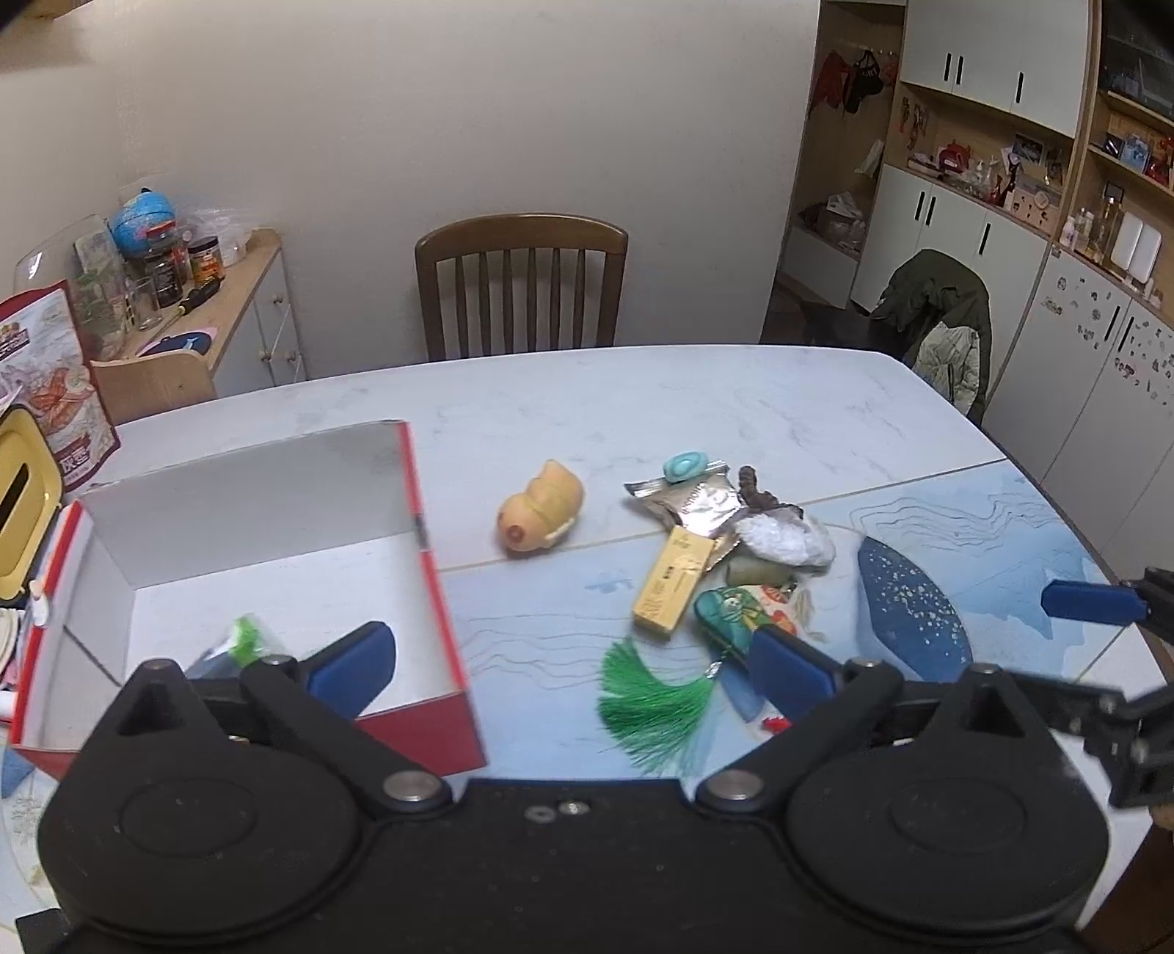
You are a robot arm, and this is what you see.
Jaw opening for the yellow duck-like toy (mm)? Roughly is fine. About 49 millimetres
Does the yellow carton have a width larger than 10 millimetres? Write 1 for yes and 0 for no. 1
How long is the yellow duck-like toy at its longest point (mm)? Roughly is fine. About 80 millimetres
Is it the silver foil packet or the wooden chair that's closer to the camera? The silver foil packet
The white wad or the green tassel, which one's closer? The green tassel
